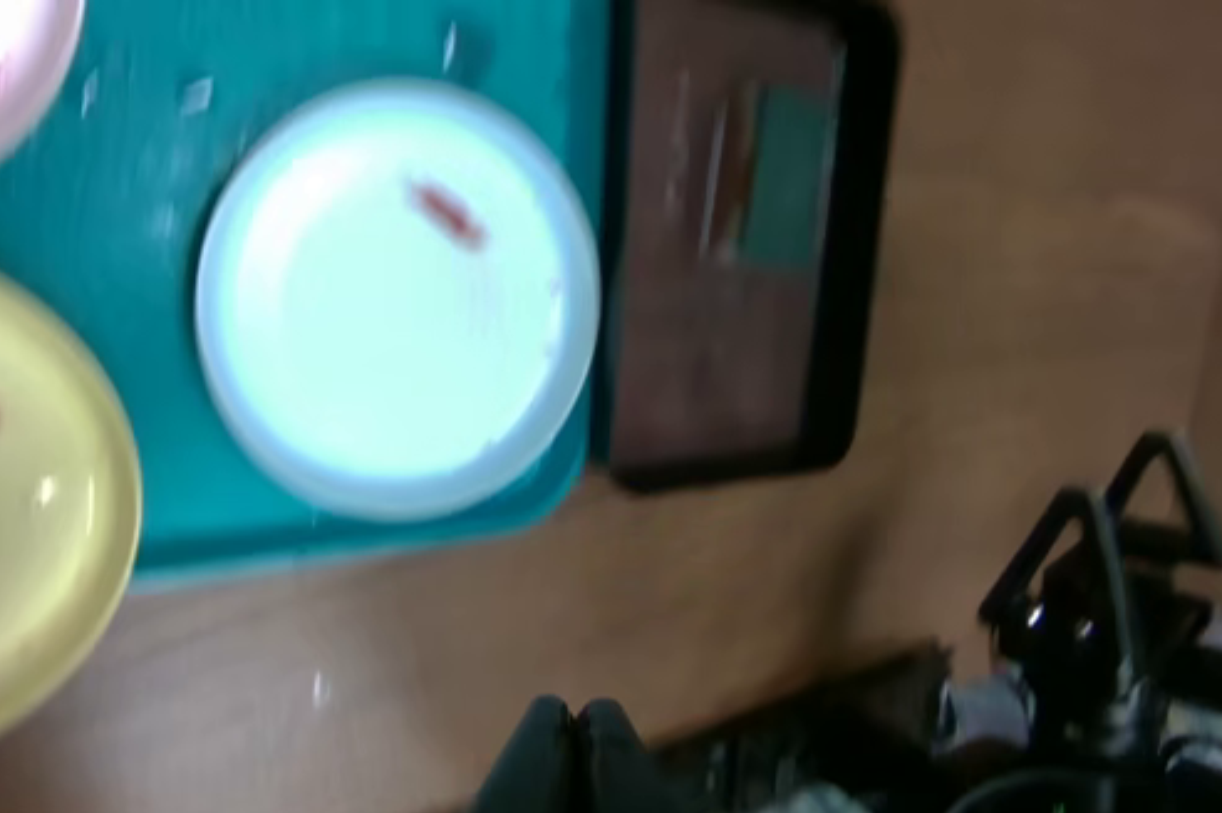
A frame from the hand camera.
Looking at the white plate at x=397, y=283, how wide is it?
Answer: 18.5 centimetres
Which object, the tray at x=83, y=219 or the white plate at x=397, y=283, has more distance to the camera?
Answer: the white plate
